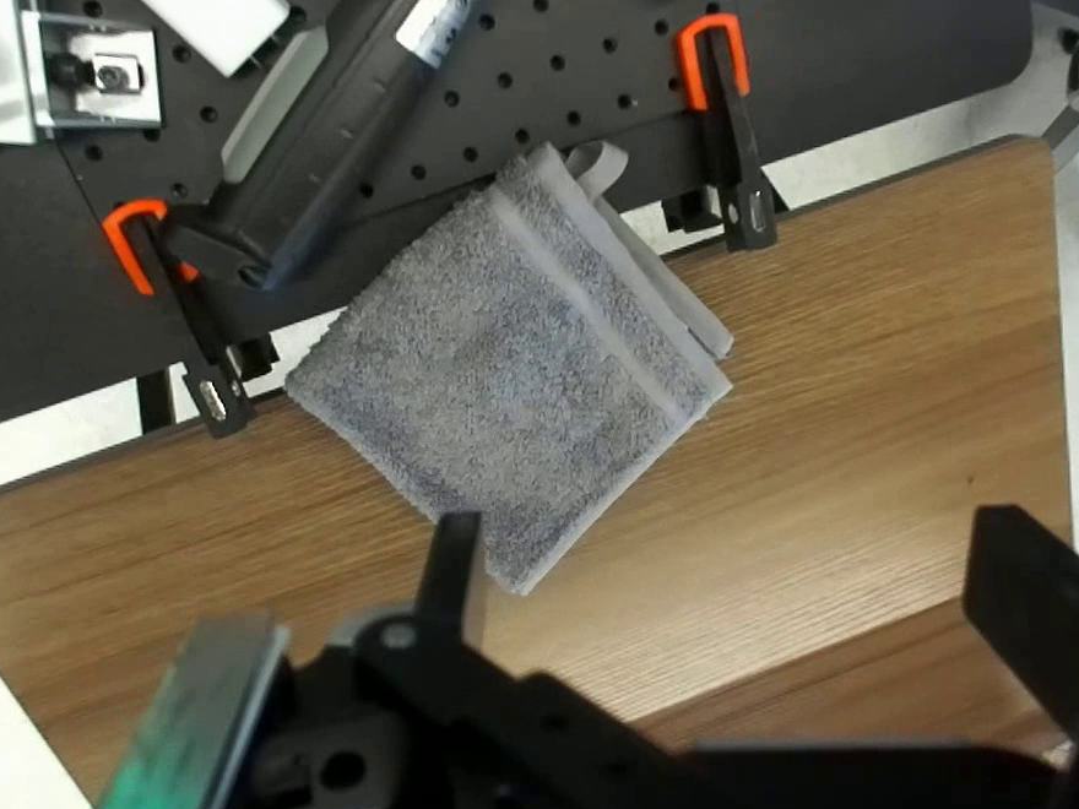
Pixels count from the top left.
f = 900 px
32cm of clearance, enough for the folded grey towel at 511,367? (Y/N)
Y.
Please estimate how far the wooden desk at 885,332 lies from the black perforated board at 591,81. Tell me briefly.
Roughly 22cm in a straight line.
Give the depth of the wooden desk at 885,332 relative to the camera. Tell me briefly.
51cm or so.
